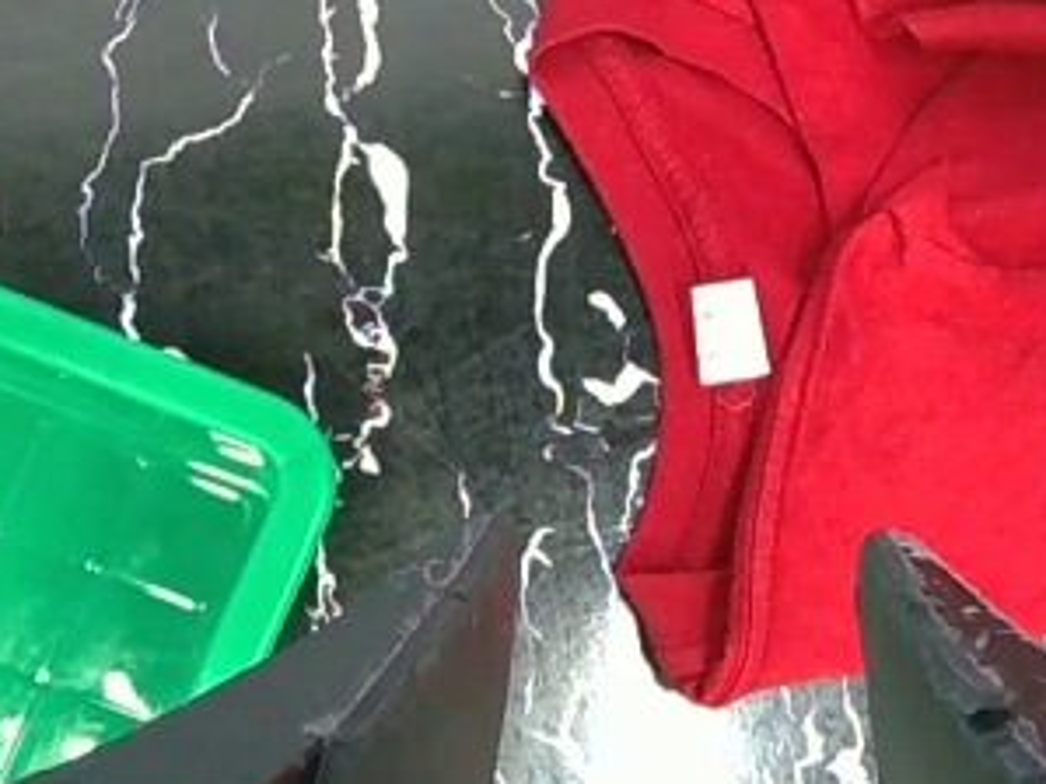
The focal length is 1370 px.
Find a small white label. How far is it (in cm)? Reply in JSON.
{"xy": [732, 334], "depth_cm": 35.6}
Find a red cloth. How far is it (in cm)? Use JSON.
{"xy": [988, 61], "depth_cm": 38.4}
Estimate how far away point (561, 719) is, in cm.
34.4
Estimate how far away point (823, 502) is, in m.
0.36
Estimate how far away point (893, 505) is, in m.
0.36
